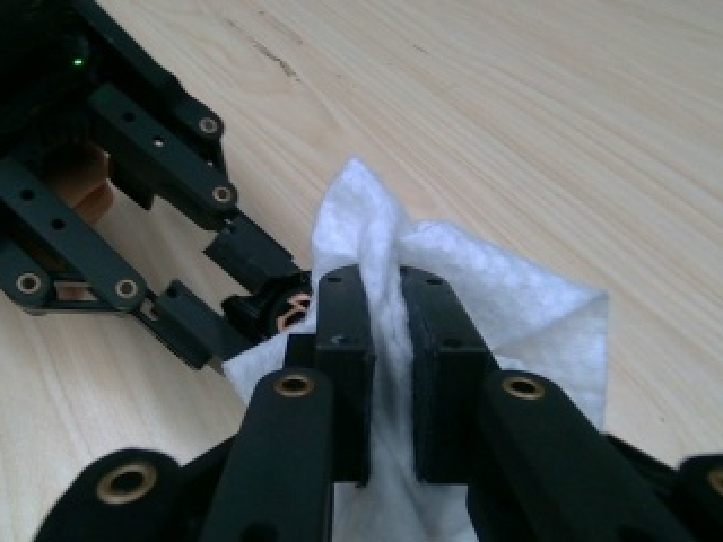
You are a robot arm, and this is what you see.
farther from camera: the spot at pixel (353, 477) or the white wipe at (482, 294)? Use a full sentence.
Between the white wipe at (482, 294) and the spot at pixel (353, 477), the one that lies farther from the camera is the white wipe at (482, 294).
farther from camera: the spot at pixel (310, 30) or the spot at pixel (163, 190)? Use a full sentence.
Between the spot at pixel (163, 190) and the spot at pixel (310, 30), the one that lies farther from the camera is the spot at pixel (310, 30).
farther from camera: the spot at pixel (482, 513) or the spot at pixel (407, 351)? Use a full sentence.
Between the spot at pixel (407, 351) and the spot at pixel (482, 513), the one that lies farther from the camera is the spot at pixel (407, 351).
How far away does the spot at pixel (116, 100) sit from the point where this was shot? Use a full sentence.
The distance from the camera to the spot at pixel (116, 100) is 132 millimetres.
